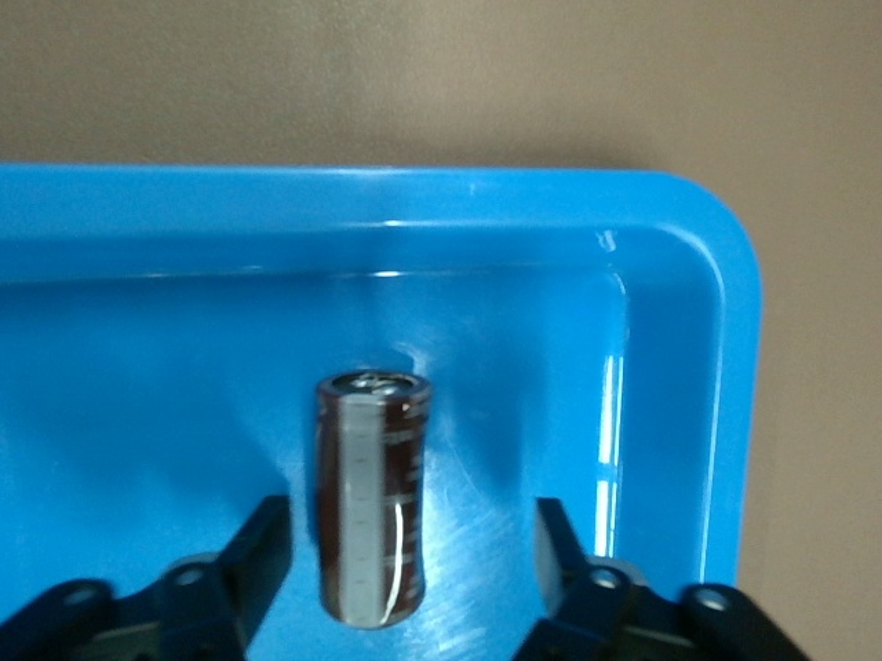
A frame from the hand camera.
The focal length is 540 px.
If the camera had to face the shallow bright-blue rectangular plastic tray at pixel (691, 248) squarely, which way would it rotate, left or right?

right

Which side edge of the image, right or left, would the shallow bright-blue rectangular plastic tray at pixel (691, 248) reach first if pushed sideways along the shortest route out?

right

